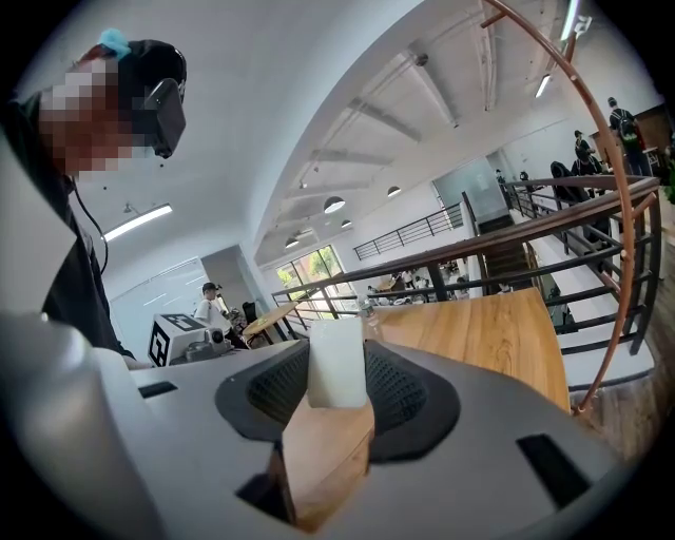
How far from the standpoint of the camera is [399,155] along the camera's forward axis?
459.1cm

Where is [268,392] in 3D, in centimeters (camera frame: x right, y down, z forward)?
(-3.5, 6.4, 6.3)

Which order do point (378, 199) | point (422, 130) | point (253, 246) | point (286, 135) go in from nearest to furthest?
point (286, 135) < point (253, 246) < point (422, 130) < point (378, 199)

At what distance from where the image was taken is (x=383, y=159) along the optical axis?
4.54 metres

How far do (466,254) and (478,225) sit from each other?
5.08m

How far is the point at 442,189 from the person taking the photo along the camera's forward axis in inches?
177.84

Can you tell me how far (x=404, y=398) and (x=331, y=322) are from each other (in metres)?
0.07

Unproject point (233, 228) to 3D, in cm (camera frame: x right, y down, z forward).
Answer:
(-218.7, -77.3, 293.4)

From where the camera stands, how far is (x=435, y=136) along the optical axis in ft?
12.14

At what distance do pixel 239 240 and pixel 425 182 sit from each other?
5795 mm

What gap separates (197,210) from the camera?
2485mm

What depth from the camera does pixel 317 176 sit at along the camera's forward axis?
388.5 centimetres

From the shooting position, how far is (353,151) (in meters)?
3.75

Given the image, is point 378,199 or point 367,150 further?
point 378,199

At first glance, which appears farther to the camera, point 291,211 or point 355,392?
point 291,211

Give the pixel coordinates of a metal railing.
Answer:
(570, 243)

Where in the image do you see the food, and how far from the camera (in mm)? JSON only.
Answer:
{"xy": [338, 364], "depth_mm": 98}

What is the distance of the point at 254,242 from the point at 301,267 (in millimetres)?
3322

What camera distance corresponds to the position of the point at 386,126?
306.5cm
